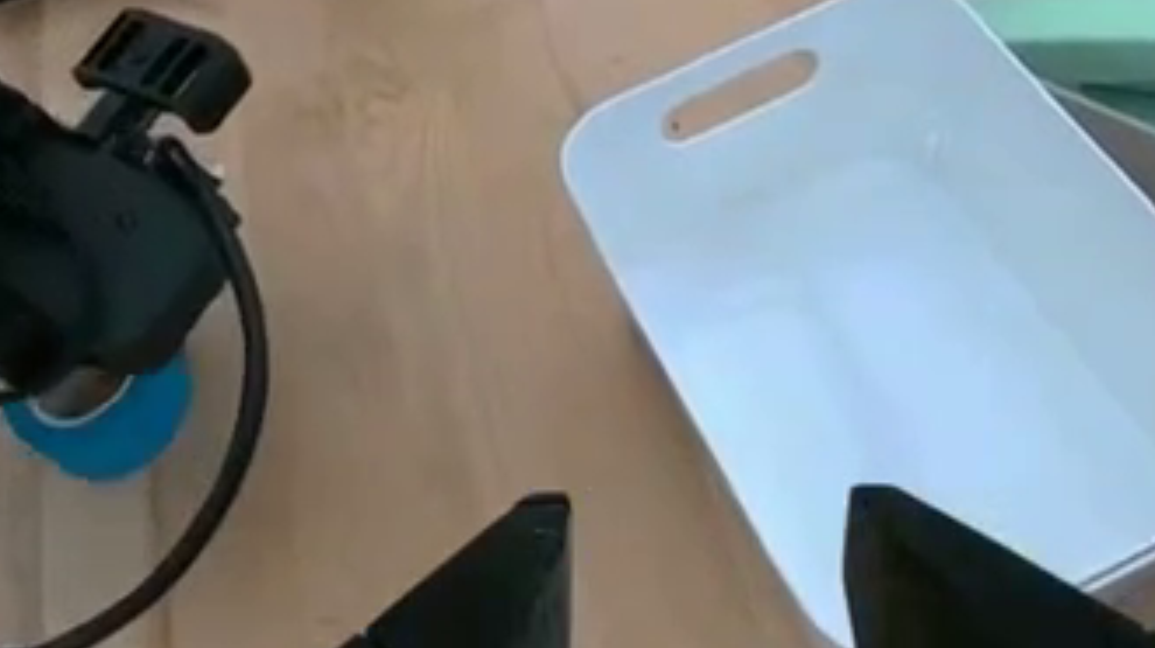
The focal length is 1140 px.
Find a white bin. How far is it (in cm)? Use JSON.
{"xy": [936, 320], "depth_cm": 38.7}
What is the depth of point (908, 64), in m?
0.382
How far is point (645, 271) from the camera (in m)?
0.410
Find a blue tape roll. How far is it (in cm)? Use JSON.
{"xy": [113, 443], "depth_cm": 40.0}
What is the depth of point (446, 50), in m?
0.501
